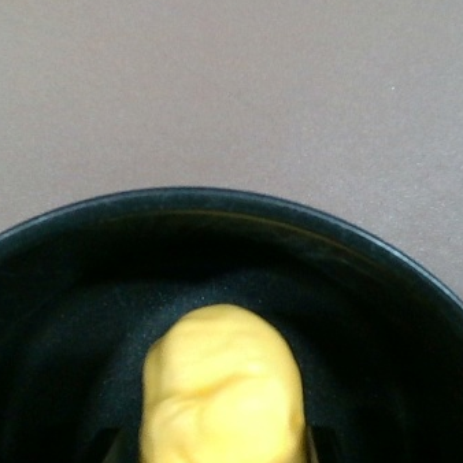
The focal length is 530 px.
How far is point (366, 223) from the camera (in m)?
0.205
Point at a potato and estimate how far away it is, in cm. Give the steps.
Position in the image: (222, 407)
Edge pixels: (140, 444), (306, 444)
Size in the image = 306 − 140 = 166 px
Real size ≈ 4.4 cm
Depth = focal length × real size ÷ size in the image = 530 × 4.4 ÷ 166 = 14.0 cm
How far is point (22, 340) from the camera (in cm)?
18.5
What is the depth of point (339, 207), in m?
0.205
